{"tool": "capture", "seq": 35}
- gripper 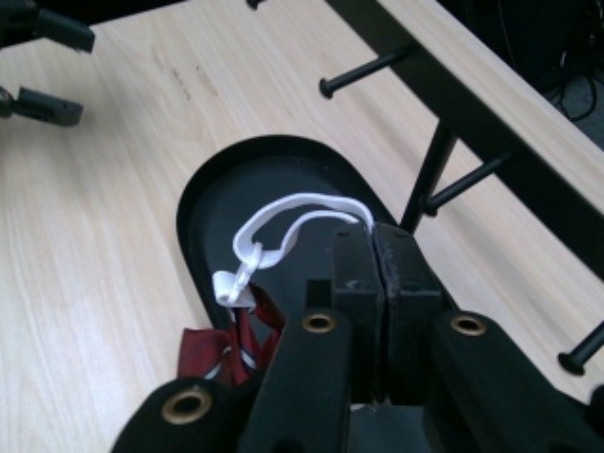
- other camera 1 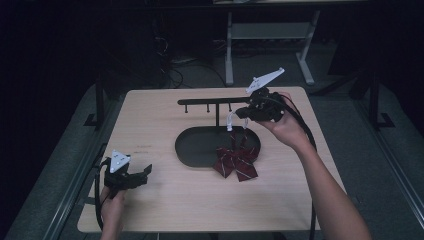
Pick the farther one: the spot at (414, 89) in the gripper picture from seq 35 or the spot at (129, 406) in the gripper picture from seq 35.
Looking at the spot at (414, 89) in the gripper picture from seq 35 and the spot at (129, 406) in the gripper picture from seq 35, the one further back is the spot at (129, 406) in the gripper picture from seq 35.
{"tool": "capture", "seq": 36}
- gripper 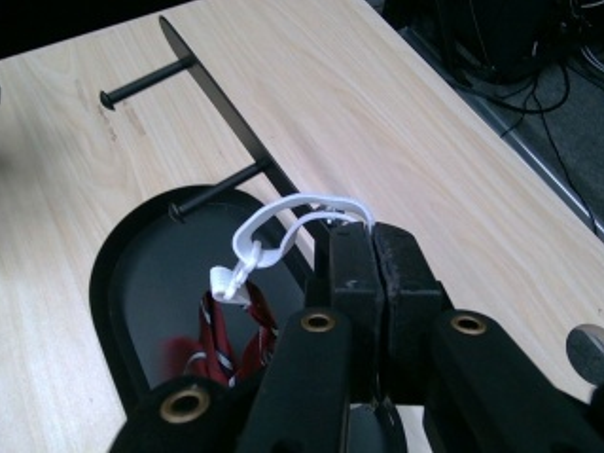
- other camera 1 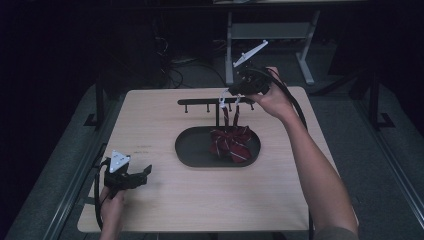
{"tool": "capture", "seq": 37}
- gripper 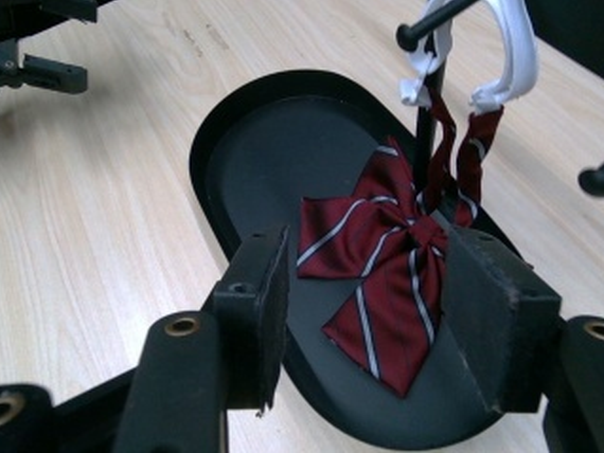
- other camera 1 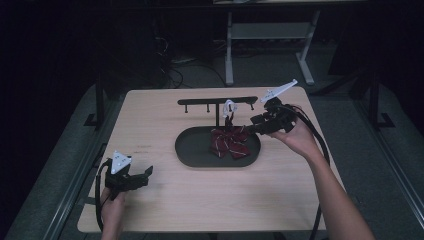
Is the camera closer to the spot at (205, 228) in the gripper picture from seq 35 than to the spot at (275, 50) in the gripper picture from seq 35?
yes
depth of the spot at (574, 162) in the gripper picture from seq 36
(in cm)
The distance between the lens and the spot at (574, 162) in the gripper picture from seq 36 is 132.0 centimeters.
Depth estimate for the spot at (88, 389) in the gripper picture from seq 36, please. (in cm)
The spot at (88, 389) in the gripper picture from seq 36 appears at a camera distance of 30.6 centimeters.
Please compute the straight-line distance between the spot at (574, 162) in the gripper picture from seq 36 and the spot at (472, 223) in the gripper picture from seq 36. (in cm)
The vector from the spot at (574, 162) in the gripper picture from seq 36 to the spot at (472, 223) in the gripper picture from seq 36 has a length of 123.4 centimeters.
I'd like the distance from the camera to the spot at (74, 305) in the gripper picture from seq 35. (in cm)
The z-distance from the camera to the spot at (74, 305) in the gripper picture from seq 35 is 31.8 centimeters.
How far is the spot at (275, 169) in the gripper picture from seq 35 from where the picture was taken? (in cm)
In camera coordinates, the spot at (275, 169) in the gripper picture from seq 35 has a depth of 37.7 centimeters.
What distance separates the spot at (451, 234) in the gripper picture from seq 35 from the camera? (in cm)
The depth of the spot at (451, 234) in the gripper picture from seq 35 is 34.8 centimeters.
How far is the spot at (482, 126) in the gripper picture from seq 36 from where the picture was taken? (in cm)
The camera is separated from the spot at (482, 126) in the gripper picture from seq 36 by 42.4 centimeters.
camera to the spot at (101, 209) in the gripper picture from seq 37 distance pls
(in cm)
The distance from the camera to the spot at (101, 209) in the gripper picture from seq 37 is 34.7 centimeters.
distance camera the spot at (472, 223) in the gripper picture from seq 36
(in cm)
From the look of it, the spot at (472, 223) in the gripper picture from seq 36 is 37.1 centimeters from the camera.
